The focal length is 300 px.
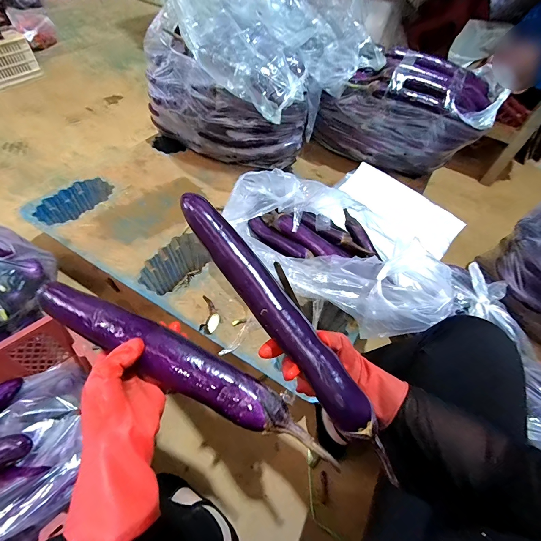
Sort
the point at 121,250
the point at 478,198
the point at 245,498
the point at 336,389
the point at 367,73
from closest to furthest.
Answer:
1. the point at 336,389
2. the point at 245,498
3. the point at 121,250
4. the point at 367,73
5. the point at 478,198

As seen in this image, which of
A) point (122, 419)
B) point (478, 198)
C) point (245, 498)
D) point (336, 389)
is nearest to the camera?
point (122, 419)

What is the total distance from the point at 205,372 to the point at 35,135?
150.5 cm

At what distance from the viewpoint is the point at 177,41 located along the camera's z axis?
0.870 metres

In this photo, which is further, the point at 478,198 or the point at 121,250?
the point at 478,198

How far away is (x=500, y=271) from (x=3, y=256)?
1.264m

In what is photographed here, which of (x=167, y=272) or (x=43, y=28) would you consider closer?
(x=167, y=272)

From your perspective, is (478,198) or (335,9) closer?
(335,9)

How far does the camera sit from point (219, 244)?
1.214ft

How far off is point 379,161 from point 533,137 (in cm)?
81.9

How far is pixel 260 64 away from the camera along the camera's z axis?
2.386ft

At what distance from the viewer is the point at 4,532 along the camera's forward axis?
390 millimetres

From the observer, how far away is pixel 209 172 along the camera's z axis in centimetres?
103.3

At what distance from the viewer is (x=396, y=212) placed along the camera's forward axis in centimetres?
105.3

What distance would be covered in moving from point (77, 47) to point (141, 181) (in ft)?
4.730

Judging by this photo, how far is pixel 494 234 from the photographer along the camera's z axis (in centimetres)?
136.2

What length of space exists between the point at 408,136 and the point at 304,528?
3.504 ft

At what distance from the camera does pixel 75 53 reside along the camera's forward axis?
170.7 centimetres

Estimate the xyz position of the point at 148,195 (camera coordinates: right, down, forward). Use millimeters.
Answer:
(-380, -236, 945)

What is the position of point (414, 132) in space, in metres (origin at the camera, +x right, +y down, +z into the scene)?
(0.444, -0.427, 0.932)

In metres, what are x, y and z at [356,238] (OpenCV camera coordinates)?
(0.232, -0.086, 0.813)

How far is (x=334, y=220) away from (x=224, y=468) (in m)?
0.651

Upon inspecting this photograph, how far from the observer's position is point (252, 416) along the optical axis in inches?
12.11
